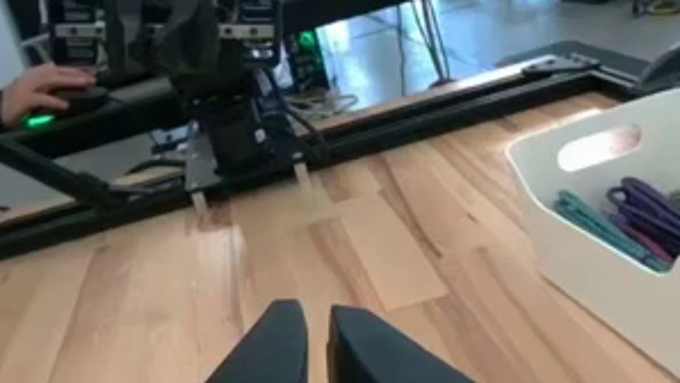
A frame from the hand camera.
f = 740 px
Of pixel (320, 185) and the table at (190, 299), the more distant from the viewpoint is pixel (320, 185).
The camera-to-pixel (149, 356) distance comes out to 491mm.
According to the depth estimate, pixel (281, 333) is 92mm from the camera.
